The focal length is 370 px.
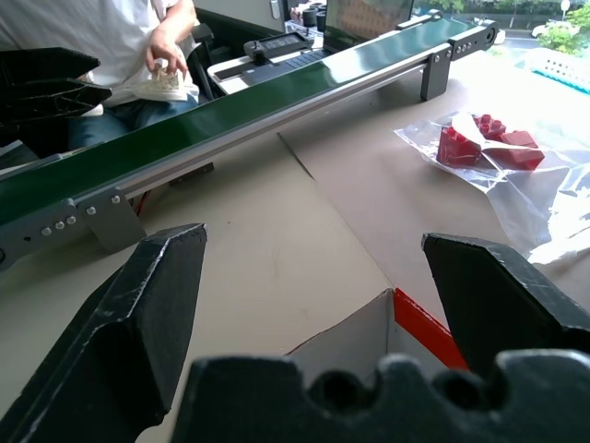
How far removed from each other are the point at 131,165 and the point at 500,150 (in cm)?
35.8

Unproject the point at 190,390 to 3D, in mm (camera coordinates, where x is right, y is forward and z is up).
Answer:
(-13, 46, -21)

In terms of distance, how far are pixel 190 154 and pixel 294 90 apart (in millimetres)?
152

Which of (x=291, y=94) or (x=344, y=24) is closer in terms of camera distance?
(x=291, y=94)

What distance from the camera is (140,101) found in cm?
88.2

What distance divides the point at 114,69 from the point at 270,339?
34.70 inches

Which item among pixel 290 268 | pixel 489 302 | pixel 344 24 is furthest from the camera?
pixel 344 24

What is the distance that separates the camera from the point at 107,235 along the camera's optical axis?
1.131 ft

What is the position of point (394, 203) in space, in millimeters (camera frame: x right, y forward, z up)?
(100, 357, 17)

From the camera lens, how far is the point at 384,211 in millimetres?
351

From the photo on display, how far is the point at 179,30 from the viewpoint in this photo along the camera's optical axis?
2.884ft

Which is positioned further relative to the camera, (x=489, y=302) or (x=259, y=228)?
(x=259, y=228)

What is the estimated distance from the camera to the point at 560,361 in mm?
50

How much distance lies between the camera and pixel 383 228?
1.095ft

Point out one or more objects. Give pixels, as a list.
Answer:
- cream-white shoe [168, 85]

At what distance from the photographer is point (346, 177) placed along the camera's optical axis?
0.401m

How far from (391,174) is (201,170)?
22.1 centimetres

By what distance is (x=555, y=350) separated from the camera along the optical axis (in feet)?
0.192
